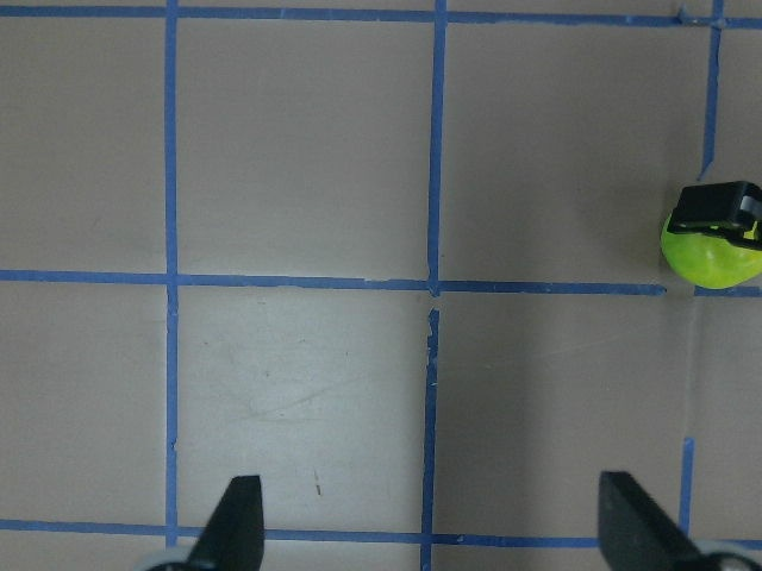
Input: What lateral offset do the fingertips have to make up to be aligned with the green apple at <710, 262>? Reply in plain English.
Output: From here, 24.7 cm right.
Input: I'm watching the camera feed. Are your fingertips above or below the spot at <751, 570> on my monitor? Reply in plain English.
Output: The fingertips appear above the spot at <751, 570> in the image.
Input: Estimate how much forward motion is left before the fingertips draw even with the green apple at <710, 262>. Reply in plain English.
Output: The green apple at <710, 262> is 29.1 cm ahead.
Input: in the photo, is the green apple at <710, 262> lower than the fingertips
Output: No.
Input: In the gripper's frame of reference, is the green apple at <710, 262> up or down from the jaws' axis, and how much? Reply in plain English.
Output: The gripper should go 4.6 cm up.
